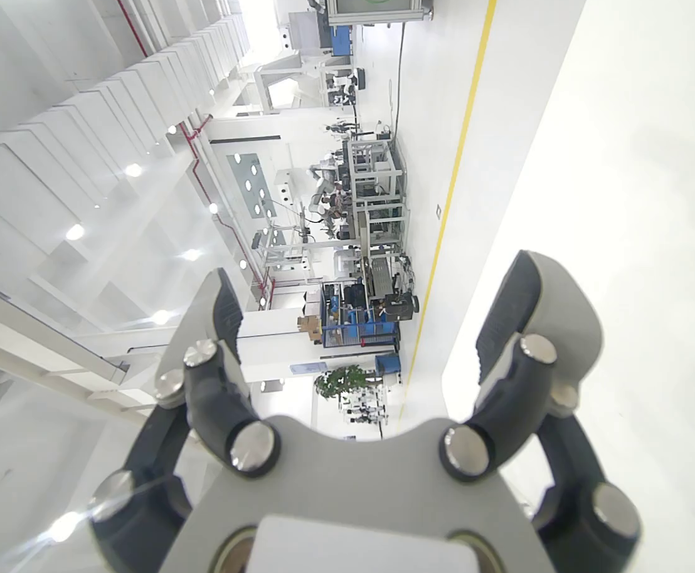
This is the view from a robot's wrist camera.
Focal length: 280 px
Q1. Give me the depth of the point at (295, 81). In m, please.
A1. 5.54

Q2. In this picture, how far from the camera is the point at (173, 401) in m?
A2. 0.08

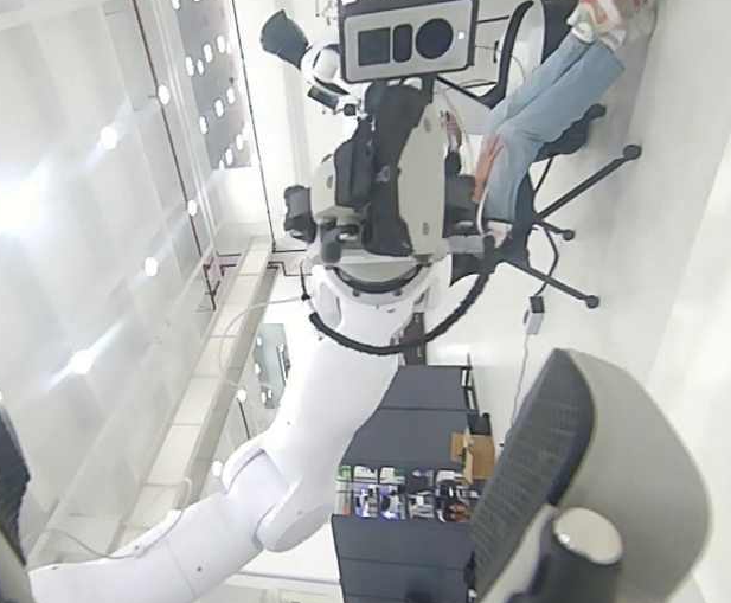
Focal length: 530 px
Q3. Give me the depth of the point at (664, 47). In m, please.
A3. 2.03

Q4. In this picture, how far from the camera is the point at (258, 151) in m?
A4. 6.23

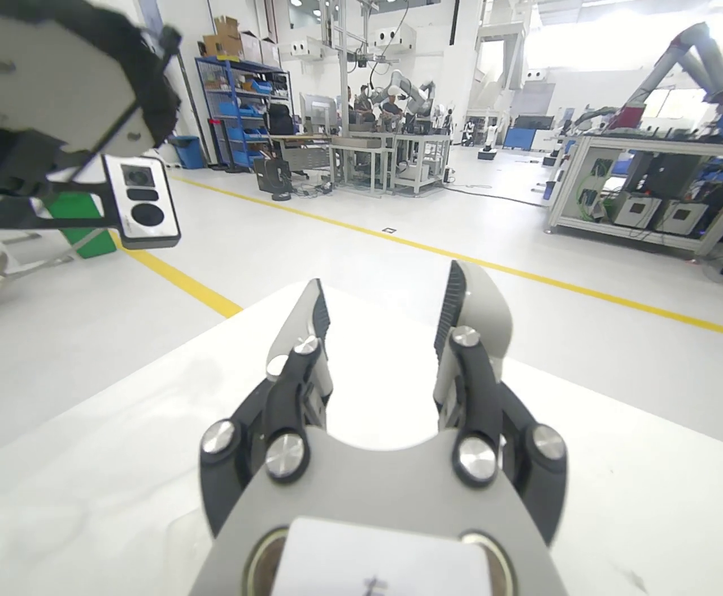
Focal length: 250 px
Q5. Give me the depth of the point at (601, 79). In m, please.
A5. 4.47

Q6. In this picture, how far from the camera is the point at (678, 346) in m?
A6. 1.32

